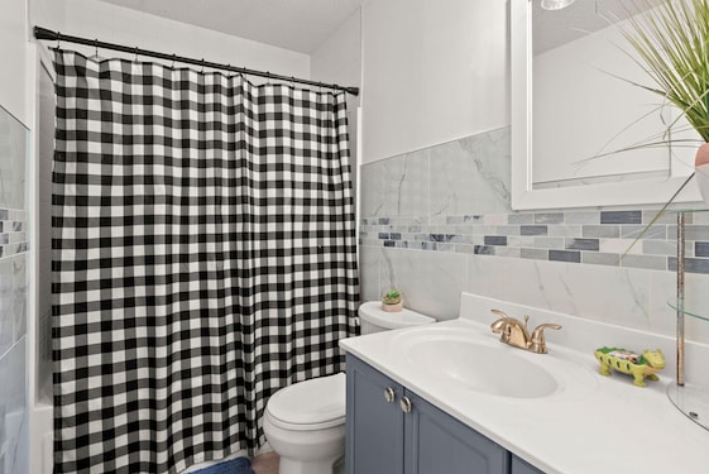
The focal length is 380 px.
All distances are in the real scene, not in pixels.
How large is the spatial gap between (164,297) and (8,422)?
24.3 inches

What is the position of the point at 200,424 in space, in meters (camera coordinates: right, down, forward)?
(-0.71, 0.87, 1.80)

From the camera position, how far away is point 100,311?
5.24ft

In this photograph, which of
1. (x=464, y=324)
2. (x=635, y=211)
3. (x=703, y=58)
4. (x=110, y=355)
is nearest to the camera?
(x=703, y=58)

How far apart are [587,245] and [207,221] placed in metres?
1.52

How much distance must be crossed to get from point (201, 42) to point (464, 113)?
1.77 metres

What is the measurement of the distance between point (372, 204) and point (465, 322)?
0.89 metres

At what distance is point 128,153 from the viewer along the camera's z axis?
5.37 feet

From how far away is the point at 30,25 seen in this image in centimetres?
141

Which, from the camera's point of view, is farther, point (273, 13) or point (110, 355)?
point (273, 13)

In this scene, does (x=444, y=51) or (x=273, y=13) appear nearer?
(x=444, y=51)

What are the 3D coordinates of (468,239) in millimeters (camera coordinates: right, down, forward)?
(433, 9, 1440)

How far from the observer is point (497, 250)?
1.32m

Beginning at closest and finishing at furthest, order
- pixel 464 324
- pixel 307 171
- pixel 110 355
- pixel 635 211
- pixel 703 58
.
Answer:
pixel 703 58 → pixel 635 211 → pixel 464 324 → pixel 110 355 → pixel 307 171

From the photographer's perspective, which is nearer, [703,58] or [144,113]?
[703,58]

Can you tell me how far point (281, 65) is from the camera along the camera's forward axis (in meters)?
2.58

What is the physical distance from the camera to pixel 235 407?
188 cm

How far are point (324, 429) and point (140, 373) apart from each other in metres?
0.86

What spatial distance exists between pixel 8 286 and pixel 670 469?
5.54ft

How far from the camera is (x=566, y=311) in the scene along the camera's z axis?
112cm

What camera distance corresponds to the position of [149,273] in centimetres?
168

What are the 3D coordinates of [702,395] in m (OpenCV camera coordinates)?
(0.73, 0.33, 0.80)

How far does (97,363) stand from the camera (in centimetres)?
160
